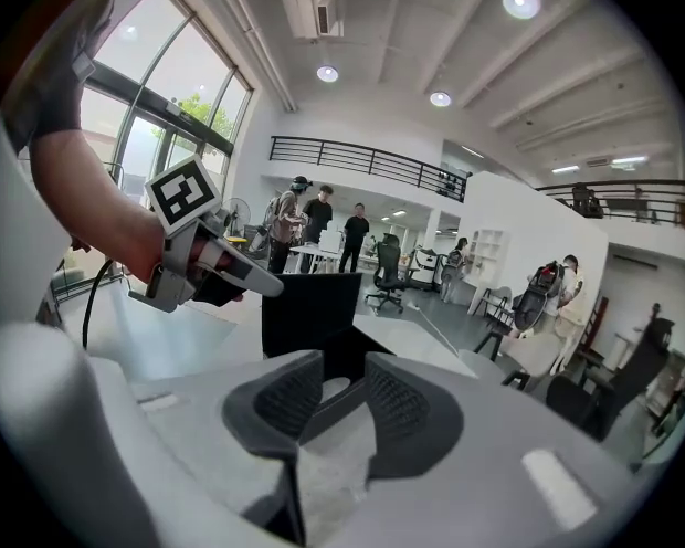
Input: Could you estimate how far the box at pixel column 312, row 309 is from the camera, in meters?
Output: 0.28
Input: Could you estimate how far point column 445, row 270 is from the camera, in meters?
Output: 3.60
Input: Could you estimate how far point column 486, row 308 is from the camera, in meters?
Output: 2.92
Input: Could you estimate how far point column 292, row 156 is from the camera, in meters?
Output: 4.22
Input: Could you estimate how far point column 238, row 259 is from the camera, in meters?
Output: 0.17
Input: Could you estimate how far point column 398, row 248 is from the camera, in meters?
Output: 2.22
